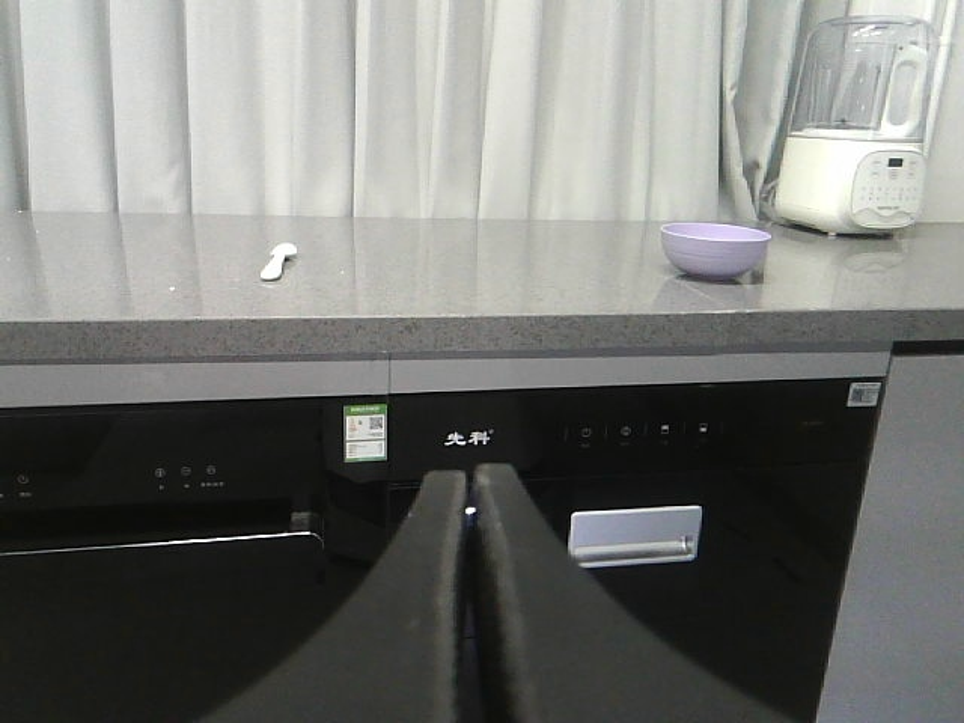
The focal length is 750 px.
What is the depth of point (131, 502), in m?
0.763
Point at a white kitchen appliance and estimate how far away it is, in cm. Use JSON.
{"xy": [851, 166], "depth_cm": 125.2}
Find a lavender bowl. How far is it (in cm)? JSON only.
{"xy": [701, 249], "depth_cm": 90.9}
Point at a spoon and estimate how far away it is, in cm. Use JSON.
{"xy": [282, 252], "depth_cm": 95.8}
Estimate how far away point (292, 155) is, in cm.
129.5
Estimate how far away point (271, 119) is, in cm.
128.4
